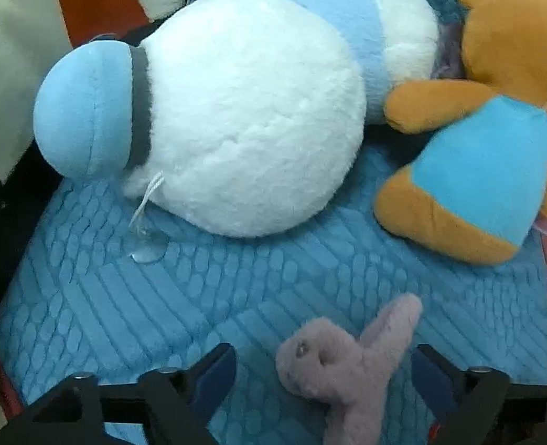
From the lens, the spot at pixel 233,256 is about 229mm away.
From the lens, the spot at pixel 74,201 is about 226mm away.
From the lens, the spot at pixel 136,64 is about 156mm away.
